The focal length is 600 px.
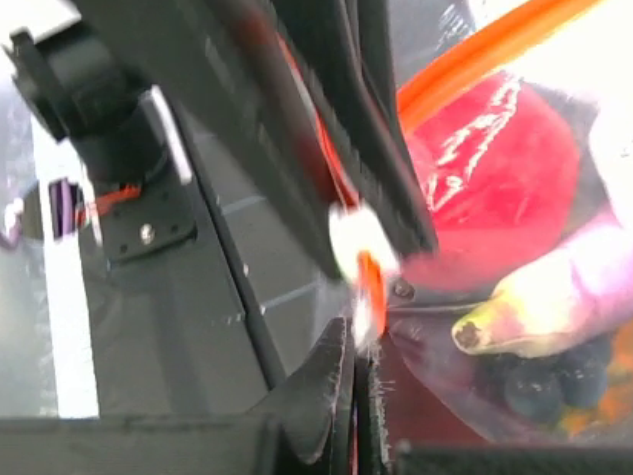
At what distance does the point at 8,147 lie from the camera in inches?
23.22

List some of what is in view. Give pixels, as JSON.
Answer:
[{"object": "red apple", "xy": [488, 189]}, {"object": "zipper", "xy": [534, 5]}]

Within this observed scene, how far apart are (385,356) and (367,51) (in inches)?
2.34

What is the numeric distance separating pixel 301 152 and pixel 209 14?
0.026m

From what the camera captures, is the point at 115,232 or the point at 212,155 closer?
the point at 115,232

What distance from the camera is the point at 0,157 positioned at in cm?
58.3

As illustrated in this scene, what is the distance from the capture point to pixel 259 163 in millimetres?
99

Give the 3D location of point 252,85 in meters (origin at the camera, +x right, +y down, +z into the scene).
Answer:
(-0.009, -0.023, 0.092)

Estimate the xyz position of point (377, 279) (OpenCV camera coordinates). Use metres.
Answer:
(0.011, 0.008, 0.111)

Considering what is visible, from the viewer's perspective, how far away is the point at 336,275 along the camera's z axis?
4.41 inches

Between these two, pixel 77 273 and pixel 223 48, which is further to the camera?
pixel 77 273

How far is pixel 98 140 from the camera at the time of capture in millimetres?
462

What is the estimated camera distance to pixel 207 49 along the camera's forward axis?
88 millimetres

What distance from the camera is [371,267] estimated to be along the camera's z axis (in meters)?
0.110

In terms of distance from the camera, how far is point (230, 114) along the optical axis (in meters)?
0.094

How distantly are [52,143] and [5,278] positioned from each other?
0.158 m

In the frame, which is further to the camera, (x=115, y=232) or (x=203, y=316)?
(x=115, y=232)

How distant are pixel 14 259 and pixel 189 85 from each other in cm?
45.4
